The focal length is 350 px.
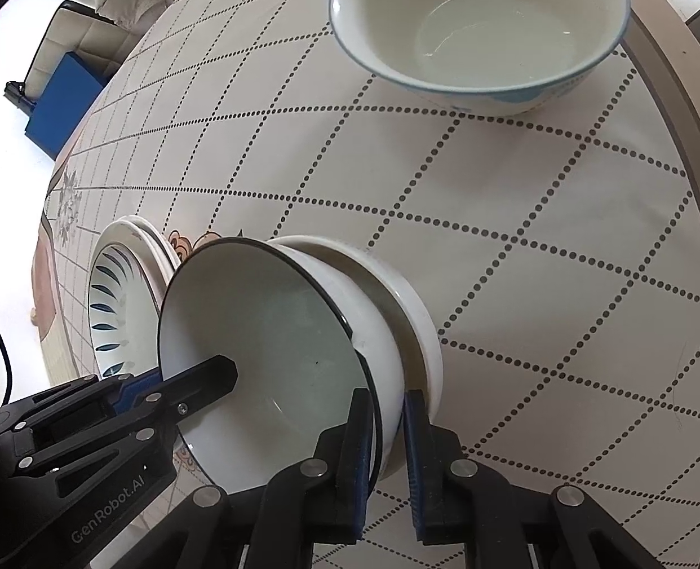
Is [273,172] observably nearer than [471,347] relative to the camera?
No

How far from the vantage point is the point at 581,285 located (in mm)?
135

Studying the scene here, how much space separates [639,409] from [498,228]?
12.1 centimetres

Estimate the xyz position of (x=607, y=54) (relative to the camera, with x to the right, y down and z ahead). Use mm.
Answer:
(77, -76, 68)

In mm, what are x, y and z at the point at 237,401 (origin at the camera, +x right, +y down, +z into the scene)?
(-58, 57, 162)

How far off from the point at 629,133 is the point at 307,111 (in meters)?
0.179

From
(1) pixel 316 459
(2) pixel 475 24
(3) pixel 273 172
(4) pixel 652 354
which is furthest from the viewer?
(3) pixel 273 172

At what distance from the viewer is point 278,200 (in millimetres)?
211

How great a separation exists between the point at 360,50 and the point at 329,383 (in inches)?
5.77

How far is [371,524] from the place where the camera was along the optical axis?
207 millimetres

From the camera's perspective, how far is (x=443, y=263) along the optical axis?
0.548 feet

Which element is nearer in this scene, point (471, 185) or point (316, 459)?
point (316, 459)

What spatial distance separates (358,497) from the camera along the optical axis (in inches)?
2.76

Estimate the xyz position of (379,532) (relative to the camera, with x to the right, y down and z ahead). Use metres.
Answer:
(0.017, 0.178, 0.204)

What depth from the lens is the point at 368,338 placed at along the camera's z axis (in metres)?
0.104

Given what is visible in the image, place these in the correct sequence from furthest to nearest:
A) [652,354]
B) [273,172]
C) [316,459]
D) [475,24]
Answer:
[273,172]
[475,24]
[652,354]
[316,459]

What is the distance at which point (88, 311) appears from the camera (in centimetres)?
29.0

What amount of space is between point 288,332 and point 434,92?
124 mm

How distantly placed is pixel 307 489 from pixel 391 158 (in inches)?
6.19

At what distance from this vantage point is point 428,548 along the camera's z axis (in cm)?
18.7

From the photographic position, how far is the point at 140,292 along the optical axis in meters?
0.266

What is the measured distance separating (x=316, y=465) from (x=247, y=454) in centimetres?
8.6

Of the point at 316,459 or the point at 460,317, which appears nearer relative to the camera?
the point at 316,459
